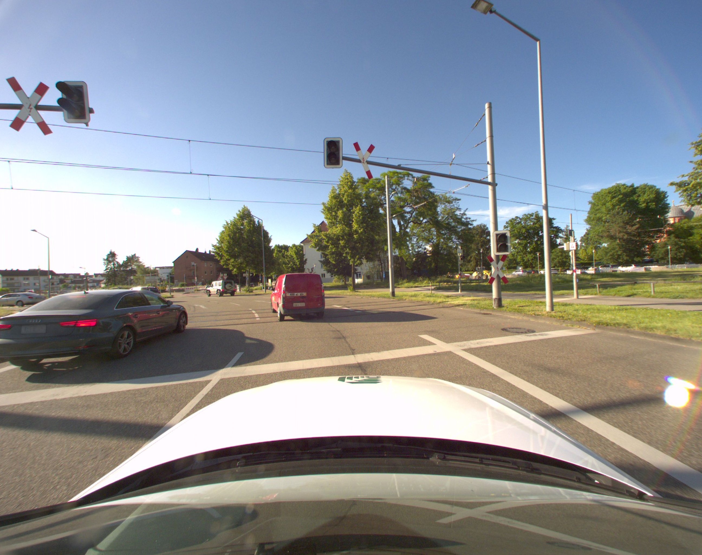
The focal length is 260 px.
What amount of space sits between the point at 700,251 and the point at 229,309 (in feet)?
368

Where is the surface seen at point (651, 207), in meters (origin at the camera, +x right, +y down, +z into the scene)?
(77.88, -17.79, 69.23)

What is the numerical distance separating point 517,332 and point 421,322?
2.75 m

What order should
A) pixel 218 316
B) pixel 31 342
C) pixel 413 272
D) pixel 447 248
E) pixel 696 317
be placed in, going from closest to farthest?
pixel 31 342 < pixel 696 317 < pixel 218 316 < pixel 447 248 < pixel 413 272

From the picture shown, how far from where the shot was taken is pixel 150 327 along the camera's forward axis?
636 cm

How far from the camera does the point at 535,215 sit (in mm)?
69199

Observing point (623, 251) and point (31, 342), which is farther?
point (623, 251)

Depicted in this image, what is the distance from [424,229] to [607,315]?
32236 millimetres

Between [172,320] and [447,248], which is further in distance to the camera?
[447,248]

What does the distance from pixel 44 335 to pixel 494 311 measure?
474 inches

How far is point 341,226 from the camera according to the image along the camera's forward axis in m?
22.2

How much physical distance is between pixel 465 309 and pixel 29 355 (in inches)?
481

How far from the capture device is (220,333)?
303 inches

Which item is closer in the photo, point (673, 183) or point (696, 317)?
point (696, 317)

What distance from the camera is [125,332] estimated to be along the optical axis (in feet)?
18.3

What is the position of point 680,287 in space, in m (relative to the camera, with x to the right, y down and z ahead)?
(17.20, 0.61, 13.92)

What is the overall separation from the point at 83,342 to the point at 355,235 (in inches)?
721

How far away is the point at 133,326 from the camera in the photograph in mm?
5758

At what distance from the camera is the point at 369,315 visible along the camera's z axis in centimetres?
1030

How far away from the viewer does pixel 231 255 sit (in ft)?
114

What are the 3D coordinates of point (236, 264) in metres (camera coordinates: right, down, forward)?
(-18.02, -1.69, 39.62)

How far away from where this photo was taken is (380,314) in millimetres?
10745

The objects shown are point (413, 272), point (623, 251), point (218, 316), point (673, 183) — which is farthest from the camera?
point (623, 251)
